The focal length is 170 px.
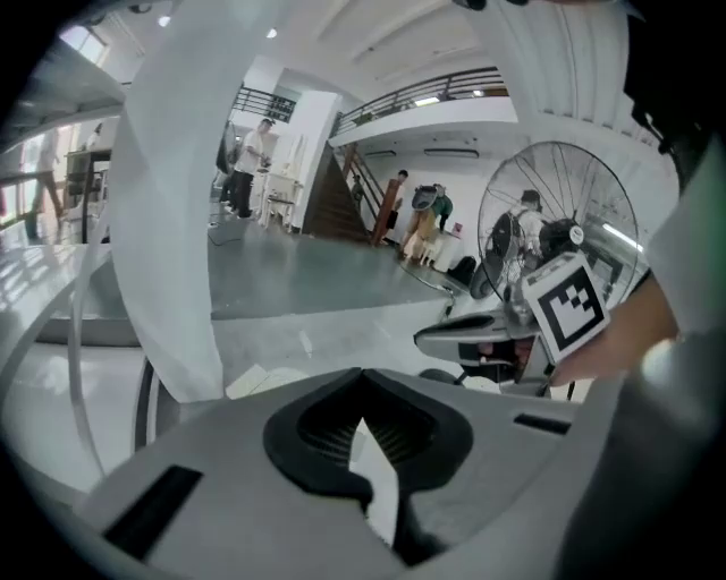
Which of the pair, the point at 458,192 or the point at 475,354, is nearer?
the point at 475,354

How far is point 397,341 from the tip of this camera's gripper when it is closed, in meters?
1.28

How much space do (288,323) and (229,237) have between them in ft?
4.17

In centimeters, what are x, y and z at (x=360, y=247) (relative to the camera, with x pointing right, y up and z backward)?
(0.5, 61.0, -253.1)

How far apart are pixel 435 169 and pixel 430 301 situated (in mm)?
2925

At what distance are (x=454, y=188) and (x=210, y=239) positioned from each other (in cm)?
361.1

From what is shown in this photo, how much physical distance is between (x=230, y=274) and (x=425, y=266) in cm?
268.0

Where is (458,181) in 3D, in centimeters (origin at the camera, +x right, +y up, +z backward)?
(177.3, 190.6, -251.9)

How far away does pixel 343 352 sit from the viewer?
3.410 feet

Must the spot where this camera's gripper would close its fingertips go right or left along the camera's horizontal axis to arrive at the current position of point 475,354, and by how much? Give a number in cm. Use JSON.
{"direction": "right", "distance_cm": 10.6}

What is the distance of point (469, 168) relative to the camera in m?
2.33

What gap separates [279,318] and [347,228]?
2.38 m

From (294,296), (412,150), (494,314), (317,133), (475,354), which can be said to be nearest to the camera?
(475,354)

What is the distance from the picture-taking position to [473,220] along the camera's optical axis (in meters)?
2.48

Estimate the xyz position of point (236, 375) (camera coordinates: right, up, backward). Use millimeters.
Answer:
(-620, -443, -694)

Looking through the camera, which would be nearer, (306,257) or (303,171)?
(306,257)

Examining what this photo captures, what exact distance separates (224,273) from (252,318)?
448 millimetres

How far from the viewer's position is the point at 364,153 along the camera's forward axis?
12.108 feet

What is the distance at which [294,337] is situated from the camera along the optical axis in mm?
820

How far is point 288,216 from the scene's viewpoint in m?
2.25

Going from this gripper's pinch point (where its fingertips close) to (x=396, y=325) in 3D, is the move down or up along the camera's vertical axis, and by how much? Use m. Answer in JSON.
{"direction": "down", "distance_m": 0.240}

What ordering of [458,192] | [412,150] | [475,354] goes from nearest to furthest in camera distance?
[475,354]
[458,192]
[412,150]

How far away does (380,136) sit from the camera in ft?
8.94

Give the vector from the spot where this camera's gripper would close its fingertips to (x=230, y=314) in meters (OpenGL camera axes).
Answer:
(-0.547, -0.058, -0.502)

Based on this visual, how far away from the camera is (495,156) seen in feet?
6.42

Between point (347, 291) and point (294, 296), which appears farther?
point (347, 291)

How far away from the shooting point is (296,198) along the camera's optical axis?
82.58 inches
